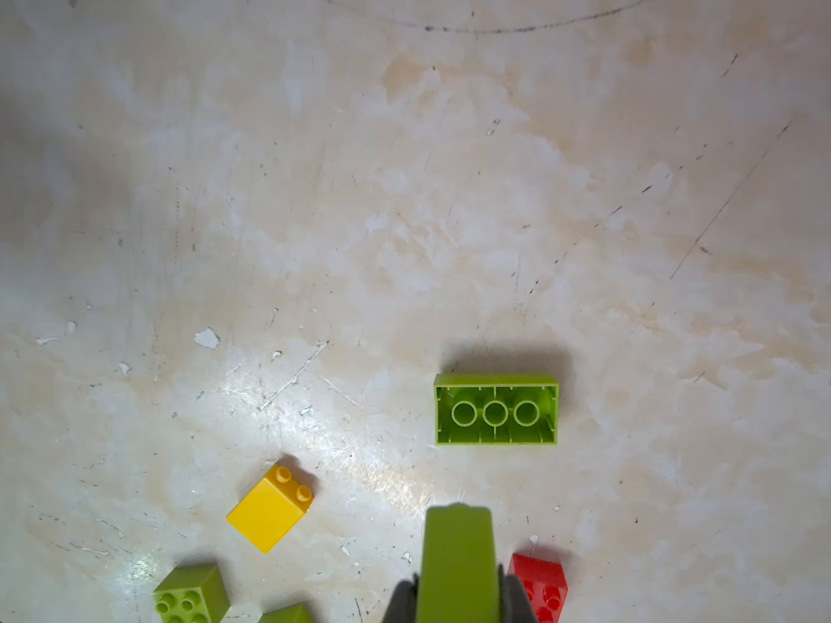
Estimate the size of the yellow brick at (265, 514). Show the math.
Physical span ≈ 4.4 cm
Edges: (246, 536), (296, 481)
Span in the image = √((296 - 246)² + (536 - 481)²) = 74 px
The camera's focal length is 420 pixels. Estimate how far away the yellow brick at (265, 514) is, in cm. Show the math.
Depth = focal length · physical span / span in the image = 420 · 4.4 / 74 = 25.0 cm
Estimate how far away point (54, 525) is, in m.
0.28
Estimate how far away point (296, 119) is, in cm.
21.2
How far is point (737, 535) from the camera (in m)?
0.25
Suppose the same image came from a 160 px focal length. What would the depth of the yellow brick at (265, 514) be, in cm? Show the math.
Depth = focal length · physical span / span in the image = 160 · 4.4 / 74 = 9.5 cm
